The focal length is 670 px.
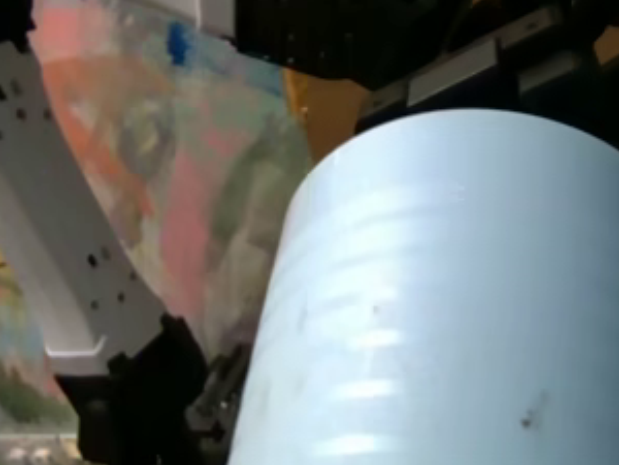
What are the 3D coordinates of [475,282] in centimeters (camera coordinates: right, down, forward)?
(2.1, 0.6, 8.2)

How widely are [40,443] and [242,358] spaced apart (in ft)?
3.319

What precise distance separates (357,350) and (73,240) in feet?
1.246

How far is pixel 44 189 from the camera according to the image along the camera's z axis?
0.419 m

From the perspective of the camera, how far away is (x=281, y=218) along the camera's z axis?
1061 millimetres

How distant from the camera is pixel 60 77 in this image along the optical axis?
3.514ft

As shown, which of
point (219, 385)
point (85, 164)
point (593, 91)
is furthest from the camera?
point (85, 164)

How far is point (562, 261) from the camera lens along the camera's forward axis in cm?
8.3

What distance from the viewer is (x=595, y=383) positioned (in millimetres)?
75

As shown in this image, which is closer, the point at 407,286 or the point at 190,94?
the point at 407,286

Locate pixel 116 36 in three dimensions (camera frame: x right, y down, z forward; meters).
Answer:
(-0.263, -0.273, 1.023)

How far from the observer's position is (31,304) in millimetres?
439

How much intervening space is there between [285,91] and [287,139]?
6.8 cm

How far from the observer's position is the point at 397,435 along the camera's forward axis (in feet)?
0.244

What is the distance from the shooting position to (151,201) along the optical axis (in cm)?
112.5

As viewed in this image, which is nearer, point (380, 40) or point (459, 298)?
point (459, 298)

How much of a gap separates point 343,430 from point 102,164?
3.603ft

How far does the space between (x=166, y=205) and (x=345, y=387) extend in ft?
3.490

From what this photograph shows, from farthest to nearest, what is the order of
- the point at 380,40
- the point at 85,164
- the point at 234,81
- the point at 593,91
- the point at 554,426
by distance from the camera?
the point at 85,164, the point at 234,81, the point at 380,40, the point at 593,91, the point at 554,426

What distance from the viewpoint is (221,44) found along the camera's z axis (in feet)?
3.235

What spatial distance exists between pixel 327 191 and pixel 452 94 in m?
0.077

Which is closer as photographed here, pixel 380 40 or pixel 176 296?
pixel 380 40

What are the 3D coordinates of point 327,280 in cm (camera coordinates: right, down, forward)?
(0.3, 0.7, 9.3)
